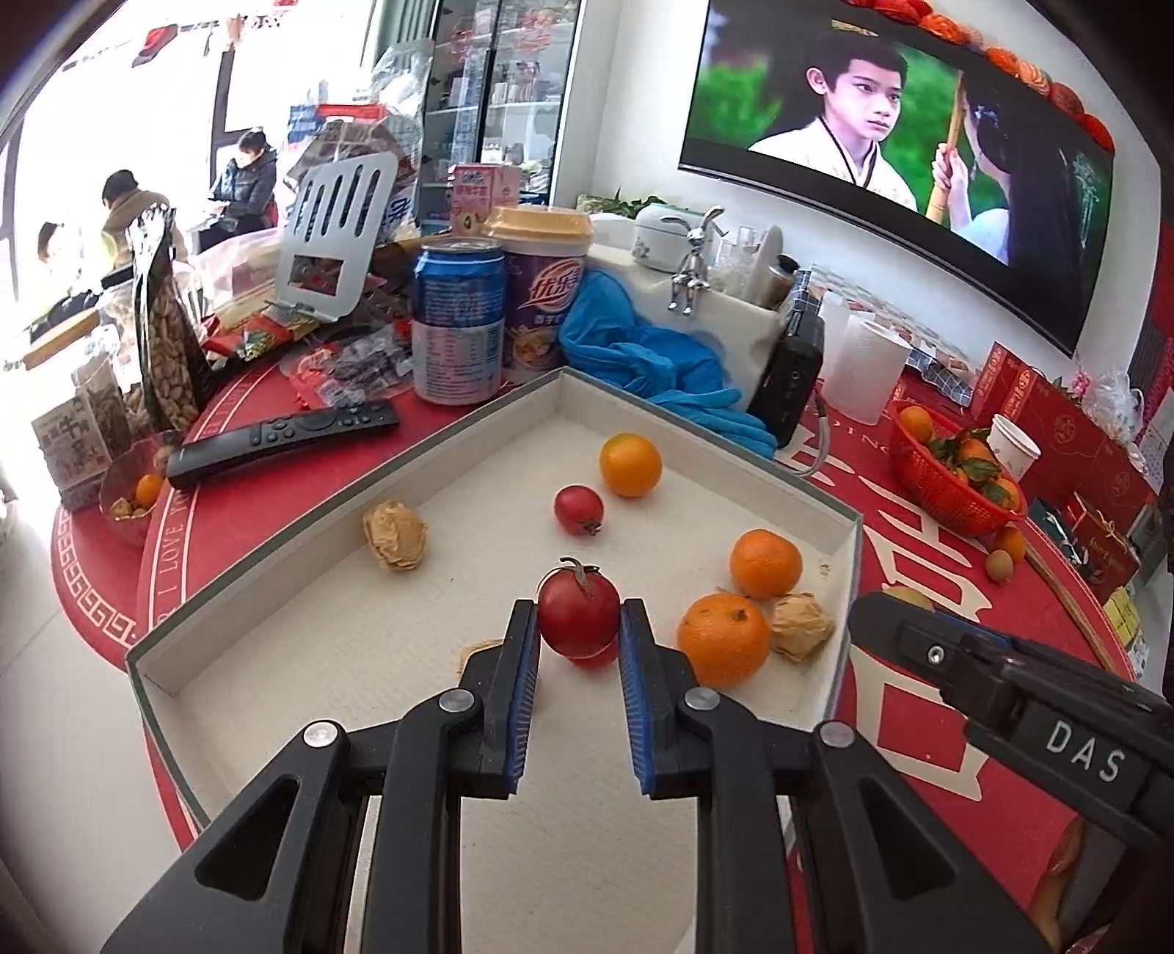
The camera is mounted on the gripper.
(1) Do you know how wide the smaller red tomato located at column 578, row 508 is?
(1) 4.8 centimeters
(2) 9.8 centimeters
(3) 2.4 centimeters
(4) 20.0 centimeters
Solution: (3)
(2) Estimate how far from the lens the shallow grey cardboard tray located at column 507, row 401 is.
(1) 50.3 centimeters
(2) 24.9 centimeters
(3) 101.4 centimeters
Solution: (2)
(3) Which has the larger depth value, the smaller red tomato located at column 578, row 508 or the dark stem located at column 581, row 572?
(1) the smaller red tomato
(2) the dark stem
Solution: (1)
